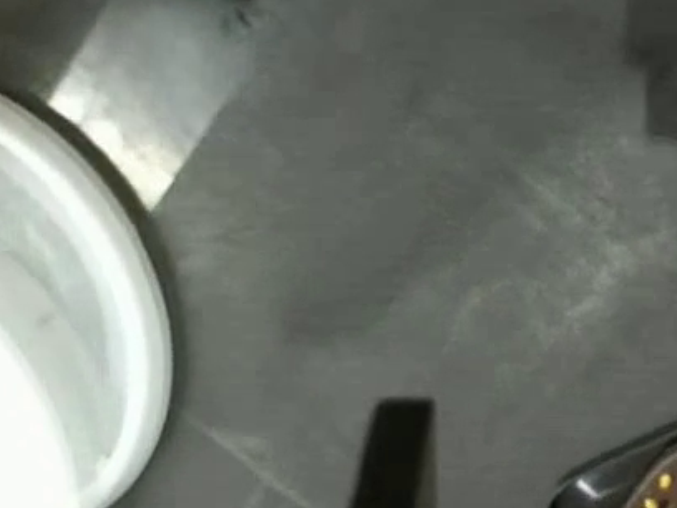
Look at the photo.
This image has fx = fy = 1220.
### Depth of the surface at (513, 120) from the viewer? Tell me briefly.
24.4 cm.

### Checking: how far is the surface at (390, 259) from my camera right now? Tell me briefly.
Around 26.4 cm.

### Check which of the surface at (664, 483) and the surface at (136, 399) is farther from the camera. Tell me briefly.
The surface at (136, 399) lies farther out.

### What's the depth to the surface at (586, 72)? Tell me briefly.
About 23.5 cm.

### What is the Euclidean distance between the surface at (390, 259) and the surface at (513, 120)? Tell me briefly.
Around 4.2 cm.

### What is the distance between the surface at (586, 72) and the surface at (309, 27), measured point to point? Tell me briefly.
roughly 5.8 cm

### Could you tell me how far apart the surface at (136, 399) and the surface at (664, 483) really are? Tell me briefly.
Just about 12.2 cm.

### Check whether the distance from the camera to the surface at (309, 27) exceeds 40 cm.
no

